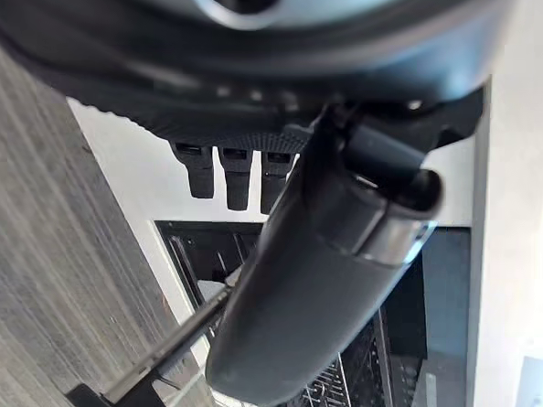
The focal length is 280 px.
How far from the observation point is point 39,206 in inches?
24.01

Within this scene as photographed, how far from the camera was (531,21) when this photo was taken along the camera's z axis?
0.559ft

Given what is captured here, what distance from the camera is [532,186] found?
21.4 cm

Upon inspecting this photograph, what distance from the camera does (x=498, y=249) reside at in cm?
24.4

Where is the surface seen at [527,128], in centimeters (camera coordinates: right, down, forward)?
(18.7, -5.5, 19.6)

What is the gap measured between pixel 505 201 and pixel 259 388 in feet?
0.845

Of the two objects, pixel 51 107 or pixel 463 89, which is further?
pixel 51 107

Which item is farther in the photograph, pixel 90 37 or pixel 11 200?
pixel 11 200

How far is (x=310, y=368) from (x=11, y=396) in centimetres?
80.7

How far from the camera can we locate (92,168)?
70.5cm

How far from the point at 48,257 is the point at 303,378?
2.446 ft

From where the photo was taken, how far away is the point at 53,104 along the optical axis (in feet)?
2.090

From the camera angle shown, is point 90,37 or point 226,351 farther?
point 226,351

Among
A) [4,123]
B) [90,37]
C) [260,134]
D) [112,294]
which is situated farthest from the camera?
[112,294]

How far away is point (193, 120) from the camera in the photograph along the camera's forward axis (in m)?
0.062

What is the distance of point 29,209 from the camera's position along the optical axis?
0.594 m

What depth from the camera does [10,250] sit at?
1.860ft

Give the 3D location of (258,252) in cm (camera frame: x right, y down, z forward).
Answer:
(-0.3, 1.1, 6.1)

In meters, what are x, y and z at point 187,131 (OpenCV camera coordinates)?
(-0.021, -0.018, 0.072)

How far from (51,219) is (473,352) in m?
0.803

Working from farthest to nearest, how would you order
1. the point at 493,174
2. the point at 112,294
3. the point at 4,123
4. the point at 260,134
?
the point at 112,294, the point at 4,123, the point at 493,174, the point at 260,134
